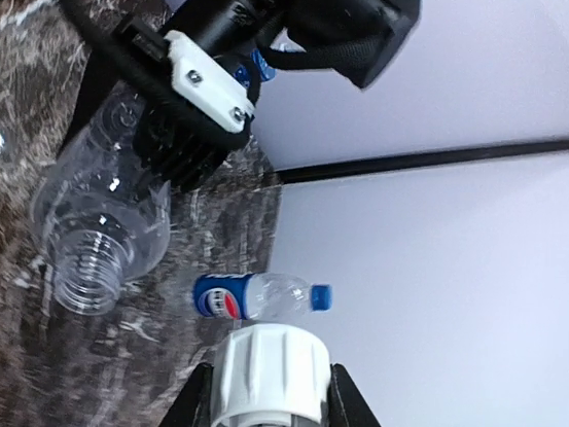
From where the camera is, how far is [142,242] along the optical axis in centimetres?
14.0

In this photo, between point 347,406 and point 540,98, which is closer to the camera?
point 347,406

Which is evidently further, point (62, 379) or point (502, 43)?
point (502, 43)

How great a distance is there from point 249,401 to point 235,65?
0.589 feet

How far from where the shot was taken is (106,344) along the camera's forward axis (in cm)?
36.3

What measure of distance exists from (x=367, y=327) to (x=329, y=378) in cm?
63.7

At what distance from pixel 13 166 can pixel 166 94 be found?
0.268m

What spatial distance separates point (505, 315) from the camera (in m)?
0.580

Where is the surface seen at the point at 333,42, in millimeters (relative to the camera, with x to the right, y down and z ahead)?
(28, -95, 180)

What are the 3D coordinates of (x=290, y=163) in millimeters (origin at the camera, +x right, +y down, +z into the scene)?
(16, -132, 920)

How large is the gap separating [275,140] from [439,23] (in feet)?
1.542

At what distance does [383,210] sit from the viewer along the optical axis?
0.807 metres

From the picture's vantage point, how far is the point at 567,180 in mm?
656

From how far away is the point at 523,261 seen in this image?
0.617 m

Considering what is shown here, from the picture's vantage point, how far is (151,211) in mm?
143

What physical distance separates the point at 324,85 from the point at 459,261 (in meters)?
0.461

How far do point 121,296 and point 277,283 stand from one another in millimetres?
193

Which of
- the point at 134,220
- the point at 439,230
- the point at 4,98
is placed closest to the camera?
the point at 134,220

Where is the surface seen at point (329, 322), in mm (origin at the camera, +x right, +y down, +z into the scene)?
(95, 227, 709)

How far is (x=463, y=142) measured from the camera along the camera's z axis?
773 millimetres

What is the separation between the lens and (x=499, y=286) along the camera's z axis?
0.615m

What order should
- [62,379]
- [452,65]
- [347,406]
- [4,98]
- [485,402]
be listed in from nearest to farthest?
[347,406]
[4,98]
[62,379]
[485,402]
[452,65]
